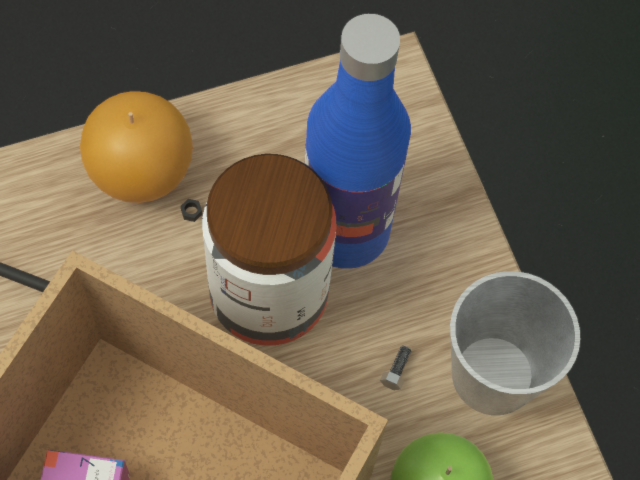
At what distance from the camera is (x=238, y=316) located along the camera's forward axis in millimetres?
806

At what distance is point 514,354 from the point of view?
0.85m

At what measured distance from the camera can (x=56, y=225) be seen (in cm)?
87.6

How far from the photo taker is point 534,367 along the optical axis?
83.6 centimetres

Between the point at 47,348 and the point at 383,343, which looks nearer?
the point at 47,348

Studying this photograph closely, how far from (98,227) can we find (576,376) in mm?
983

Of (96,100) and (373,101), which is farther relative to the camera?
(96,100)

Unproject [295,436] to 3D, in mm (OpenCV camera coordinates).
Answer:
(-15, 119, 799)

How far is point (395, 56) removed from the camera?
0.67 metres

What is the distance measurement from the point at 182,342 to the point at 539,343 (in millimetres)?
227

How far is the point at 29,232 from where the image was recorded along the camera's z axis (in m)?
0.87

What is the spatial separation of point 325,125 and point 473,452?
211 millimetres

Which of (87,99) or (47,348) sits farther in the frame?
(87,99)

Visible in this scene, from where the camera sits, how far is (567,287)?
1.76 m

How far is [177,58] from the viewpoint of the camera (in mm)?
1887

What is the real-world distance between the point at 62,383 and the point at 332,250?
190 mm

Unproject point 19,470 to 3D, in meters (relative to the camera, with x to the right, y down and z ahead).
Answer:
(-0.183, 0.141, 0.805)

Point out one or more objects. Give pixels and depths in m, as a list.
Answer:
- jar (269,248): 0.734 m
- bolt (396,370): 0.833 m
